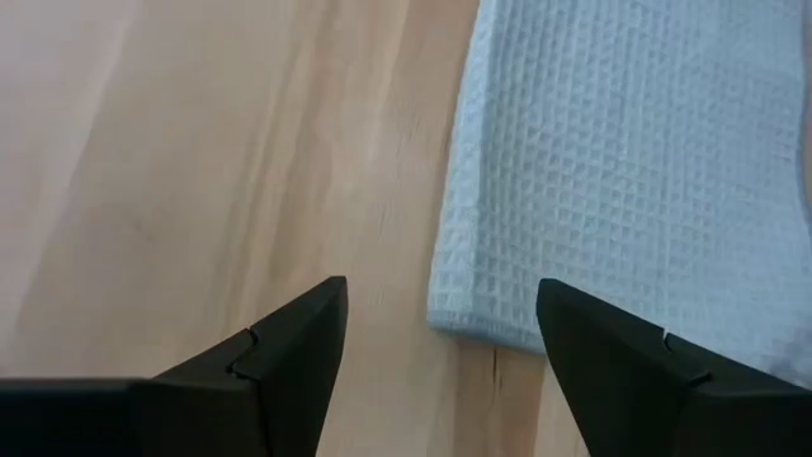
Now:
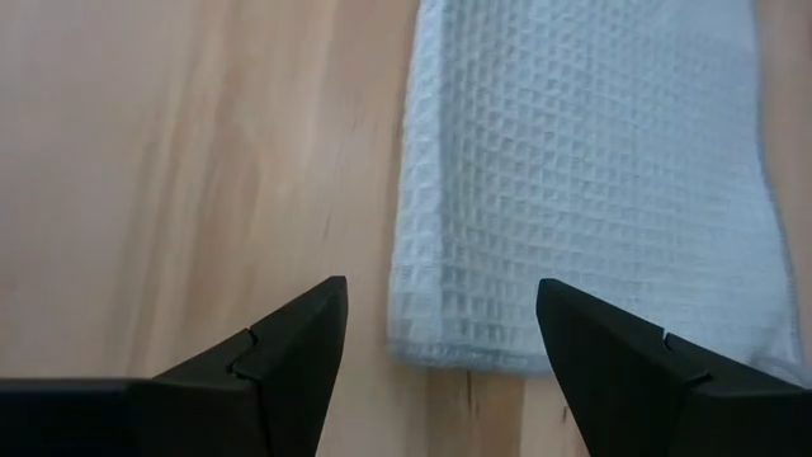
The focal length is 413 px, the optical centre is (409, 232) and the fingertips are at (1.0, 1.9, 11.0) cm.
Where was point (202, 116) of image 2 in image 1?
[291, 120]
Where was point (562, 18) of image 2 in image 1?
[602, 45]
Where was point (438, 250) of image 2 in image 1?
[474, 239]
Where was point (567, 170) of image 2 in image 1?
[597, 181]
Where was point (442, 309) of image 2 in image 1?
[474, 286]
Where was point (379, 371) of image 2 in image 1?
[419, 337]
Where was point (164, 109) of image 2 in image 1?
[263, 114]
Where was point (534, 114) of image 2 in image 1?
[569, 130]
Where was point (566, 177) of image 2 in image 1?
[596, 186]
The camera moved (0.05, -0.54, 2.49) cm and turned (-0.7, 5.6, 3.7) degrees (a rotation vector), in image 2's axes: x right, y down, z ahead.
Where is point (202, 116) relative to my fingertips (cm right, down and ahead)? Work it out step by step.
Same point in image 1: (291, 120)
Lens distortion: small
With the camera's turn undone = (291, 120) rotated by (0.7, -5.6, -3.7) degrees = (238, 120)
Parallax in x = 238 − 202 = 36 px
Pixels from centre = 238 − 409 = -171 px
Depth = (focal length × move right − pixels from centre × move ahead) / parallax = (413 × 0.05 − (-171) × 2.49) / 36 = (20.65 − (-425.79)) / 36 = 446.44 / 36 = 12.4 cm
Right of the camera = (x − centre x) × depth / focal length = (202 − 409) × 12.4 / 413 = -6.2 cm
Down from the camera = (y − centre y) × depth / focal length = (116 − 232) × 12.4 / 413 = -3.5 cm
From the fingertips = (right, down, depth) − fingertips = (-6.2, -3.5, 12.4) − (1.0, 1.9, 11.0) = (-7.2, -5.4, 1.4) cm
If I closed now, would that point be between the fingertips? no
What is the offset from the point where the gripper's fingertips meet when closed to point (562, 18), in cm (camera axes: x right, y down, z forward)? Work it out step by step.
Same point in image 1: (602, 45)
Lens distortion: small
With the camera's turn undone = (602, 45) rotated by (0.7, -5.6, -3.7) degrees = (544, 36)
Parallax in x = 544 − 562 = -18 px
Pixels from centre = 544 − 409 = 135 px
Depth = (focal length × move right − pixels from centre × move ahead) / parallax = (413 × 0.05 − 135 × 2.49) / (-18) = (20.65 − 336.15) / (-18) = -315.5 / (-18) = 17.5 cm
Right of the camera ≈ 6.6 cm
Down from the camera ≈ -9.2 cm
From the fingertips = (right, down, depth) − fingertips = (6.6, -9.2, 17.5) − (1.0, 1.9, 11.0) = (5.6, -11.1, 6.5) cm
If I closed now, would that point be between the fingertips? no
